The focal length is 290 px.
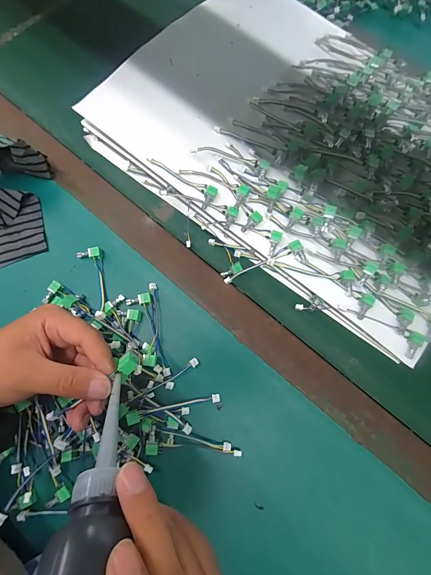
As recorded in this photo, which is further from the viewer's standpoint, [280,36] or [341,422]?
[280,36]

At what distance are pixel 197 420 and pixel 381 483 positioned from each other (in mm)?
192

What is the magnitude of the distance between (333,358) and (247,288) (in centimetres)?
12.9

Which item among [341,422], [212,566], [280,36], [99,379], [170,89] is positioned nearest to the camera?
[212,566]

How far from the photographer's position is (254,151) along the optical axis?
1.147ft

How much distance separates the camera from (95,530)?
135 millimetres

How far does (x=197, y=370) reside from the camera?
31.6 centimetres

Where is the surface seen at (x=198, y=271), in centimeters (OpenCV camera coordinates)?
(-2.0, -2.0, 34.8)

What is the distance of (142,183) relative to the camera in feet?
1.29

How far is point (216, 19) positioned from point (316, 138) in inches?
9.57

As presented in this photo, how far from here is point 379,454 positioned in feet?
0.95

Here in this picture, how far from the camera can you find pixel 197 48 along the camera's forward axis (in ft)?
1.29

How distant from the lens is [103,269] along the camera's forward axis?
346 mm

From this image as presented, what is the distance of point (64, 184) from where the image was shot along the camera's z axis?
38.3 cm

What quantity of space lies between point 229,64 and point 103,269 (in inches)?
12.70

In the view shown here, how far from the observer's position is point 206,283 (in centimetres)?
34.2

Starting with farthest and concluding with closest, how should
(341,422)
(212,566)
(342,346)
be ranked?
(342,346) → (341,422) → (212,566)

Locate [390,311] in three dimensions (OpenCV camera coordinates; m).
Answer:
(0.193, 0.027, 0.317)

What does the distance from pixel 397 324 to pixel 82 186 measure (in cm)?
42.1

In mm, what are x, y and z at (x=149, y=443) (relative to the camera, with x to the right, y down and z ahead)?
(-66, 155, 285)

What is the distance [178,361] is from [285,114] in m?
0.33

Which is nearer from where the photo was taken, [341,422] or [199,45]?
[341,422]

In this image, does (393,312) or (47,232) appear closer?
(393,312)
